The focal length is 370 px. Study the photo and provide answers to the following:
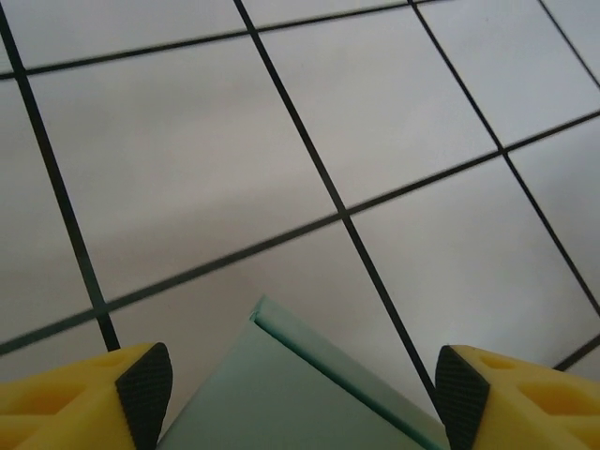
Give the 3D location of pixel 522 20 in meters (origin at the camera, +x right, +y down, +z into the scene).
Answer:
(0.142, -0.131, 0.232)

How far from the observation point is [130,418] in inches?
2.96

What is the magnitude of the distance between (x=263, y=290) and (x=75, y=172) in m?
0.084

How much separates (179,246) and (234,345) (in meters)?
0.042

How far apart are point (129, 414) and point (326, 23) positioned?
0.627 ft

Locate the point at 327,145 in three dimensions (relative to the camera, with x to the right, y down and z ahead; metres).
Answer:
(0.013, -0.037, 0.168)

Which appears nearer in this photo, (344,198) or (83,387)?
(83,387)

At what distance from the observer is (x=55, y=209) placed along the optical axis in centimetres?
13.3

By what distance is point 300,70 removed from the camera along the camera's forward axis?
17.8 cm

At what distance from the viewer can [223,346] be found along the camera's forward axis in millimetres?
132

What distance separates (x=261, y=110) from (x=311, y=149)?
29 millimetres

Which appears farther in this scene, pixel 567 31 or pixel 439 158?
pixel 567 31

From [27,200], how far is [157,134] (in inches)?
2.06

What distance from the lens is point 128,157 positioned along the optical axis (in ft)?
0.475

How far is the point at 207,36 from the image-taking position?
171 millimetres

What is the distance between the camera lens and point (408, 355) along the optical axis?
0.148 meters

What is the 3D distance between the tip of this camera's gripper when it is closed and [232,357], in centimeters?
4.5

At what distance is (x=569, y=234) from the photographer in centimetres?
18.7

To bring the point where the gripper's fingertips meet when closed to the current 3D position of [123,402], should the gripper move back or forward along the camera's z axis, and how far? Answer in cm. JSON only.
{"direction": "back", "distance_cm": 2.2}

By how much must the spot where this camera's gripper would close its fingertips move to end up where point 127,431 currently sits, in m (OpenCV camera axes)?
(-0.036, 0.007, -0.020)

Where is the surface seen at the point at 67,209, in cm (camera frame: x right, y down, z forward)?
(-8.4, -0.6, 13.4)

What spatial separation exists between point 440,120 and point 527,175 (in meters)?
0.055

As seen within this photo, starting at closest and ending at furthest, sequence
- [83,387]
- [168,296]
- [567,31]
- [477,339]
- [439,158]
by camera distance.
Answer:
[83,387] → [168,296] → [477,339] → [439,158] → [567,31]

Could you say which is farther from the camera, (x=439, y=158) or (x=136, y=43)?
(x=439, y=158)

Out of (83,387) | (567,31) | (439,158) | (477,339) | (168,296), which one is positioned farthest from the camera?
(567,31)

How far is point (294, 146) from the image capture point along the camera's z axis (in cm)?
16.4

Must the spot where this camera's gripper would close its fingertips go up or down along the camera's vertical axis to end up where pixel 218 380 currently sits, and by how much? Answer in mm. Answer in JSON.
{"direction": "down", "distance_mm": 18}
